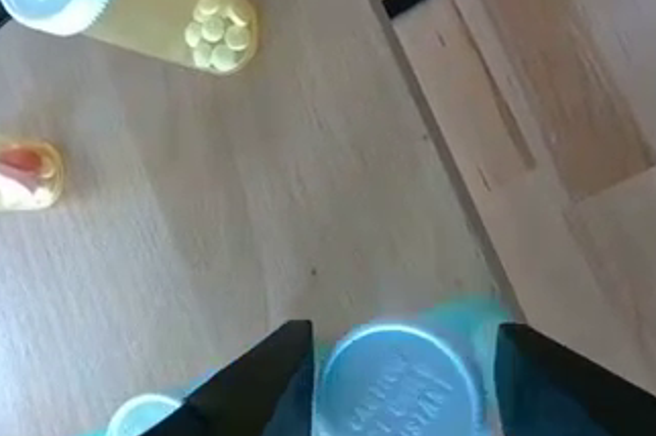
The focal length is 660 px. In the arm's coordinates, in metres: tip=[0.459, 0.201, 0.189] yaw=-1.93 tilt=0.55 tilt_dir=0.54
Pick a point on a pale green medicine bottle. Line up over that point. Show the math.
Pale green medicine bottle: pixel (402, 408)
Where the gripper would land: (417, 355)
Gap right in the picture ≈ 0.001 m
Gap up in the picture ≈ -0.007 m
Picture right, in the arm's axes = (cos(yaw), sin(yaw)) = (cos(-1.93), sin(-1.93)) = (-0.352, -0.936)
Picture up, in the arm's axes = (-sin(yaw), cos(yaw)) = (0.936, -0.352)
Move = gap right × picture right + gap up × picture up = 0.001 × (-0.352, -0.936) + (-0.007) × (0.936, -0.352) = (-0.007, 0.002) m
Goal = tip + move = (0.459, 0.201) + (-0.007, 0.002) = (0.452, 0.203) m
Distance to move = √((-0.007)² + 0.002²) = 0.007 m
Lined up to begin with (within 0.02 m)? 0.007 < 0.02, so yes
